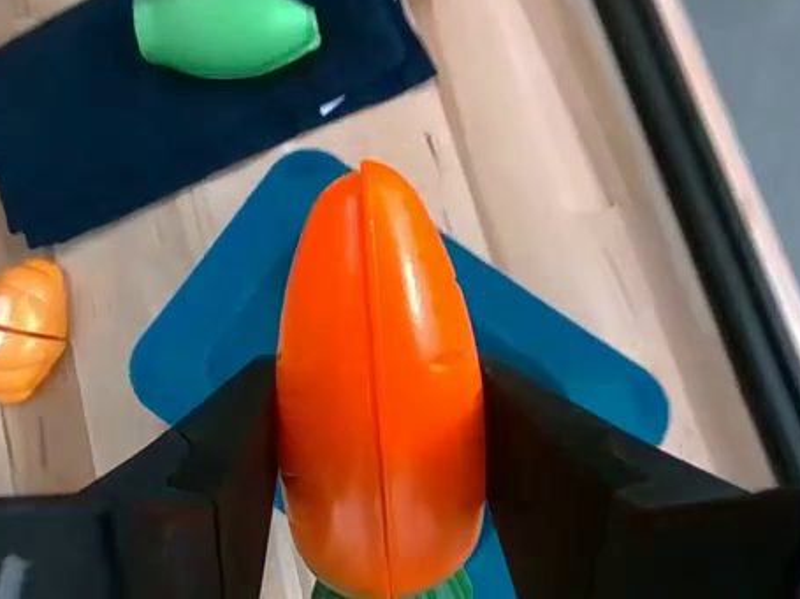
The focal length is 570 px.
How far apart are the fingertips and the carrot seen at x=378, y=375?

2.9 centimetres.

